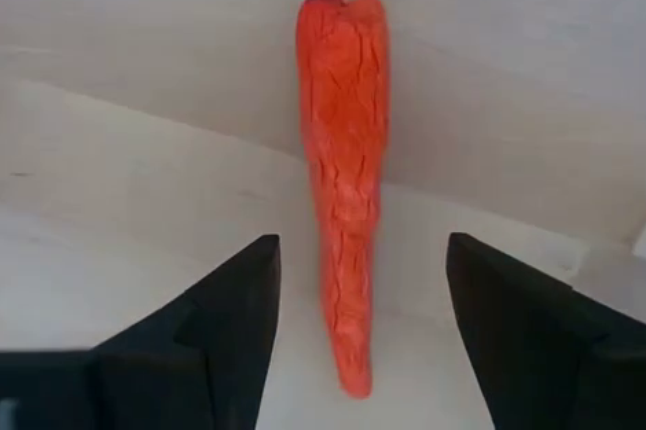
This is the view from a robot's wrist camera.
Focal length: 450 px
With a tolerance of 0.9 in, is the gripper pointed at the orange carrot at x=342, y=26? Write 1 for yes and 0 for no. 0
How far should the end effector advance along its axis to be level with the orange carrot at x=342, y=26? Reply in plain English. To be level with the orange carrot at x=342, y=26, the gripper must still advance 25 mm.
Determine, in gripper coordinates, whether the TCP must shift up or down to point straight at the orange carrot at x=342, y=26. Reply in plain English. To aim directly at the orange carrot at x=342, y=26, the end effector must shift, in its own frame, up.
